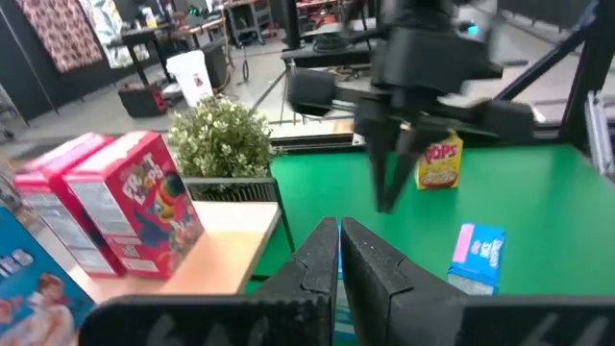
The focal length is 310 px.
Query: Identify the one closer to the camera: the pink-red box at (127, 185) or the yellow box at (438, 166).
Result: the pink-red box
Query: Could you work out the distance between the yellow box at (438, 166) and the pink-red box at (127, 185) in centimetres?
Result: ~47 cm
Query: what depth is the blue cereal box at (477, 256) at
Use centimetres.
Result: ~29 cm
Query: Need to know how long the pink-red box at (127, 185) is before moving on. Use centimetres.
Result: ~12 cm
